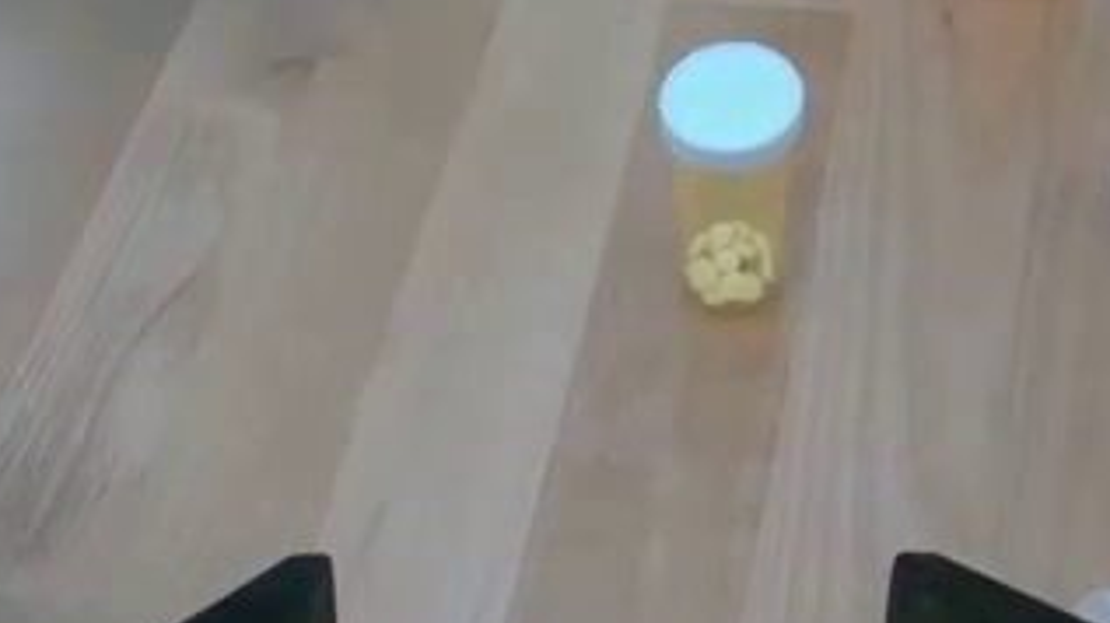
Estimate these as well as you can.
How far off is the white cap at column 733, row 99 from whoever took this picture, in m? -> about 0.208 m
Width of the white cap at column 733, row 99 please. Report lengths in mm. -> about 26 mm
